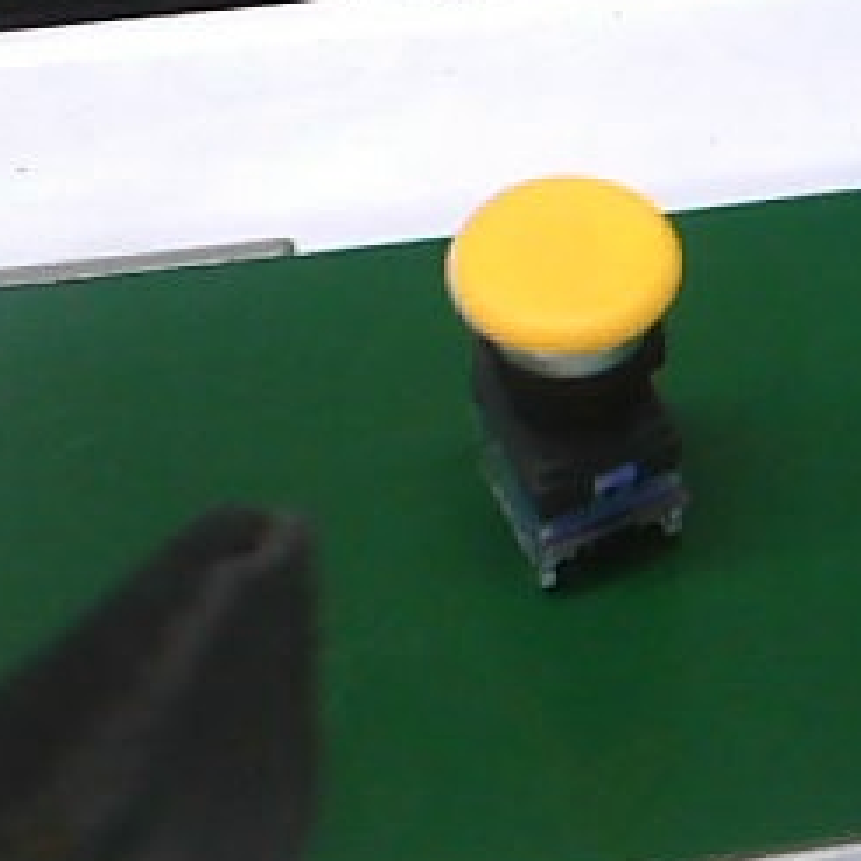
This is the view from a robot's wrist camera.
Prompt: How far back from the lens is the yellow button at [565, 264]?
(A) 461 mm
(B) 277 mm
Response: (B)

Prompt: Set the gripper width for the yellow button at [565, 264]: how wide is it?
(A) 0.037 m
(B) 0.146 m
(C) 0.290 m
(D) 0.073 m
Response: (A)

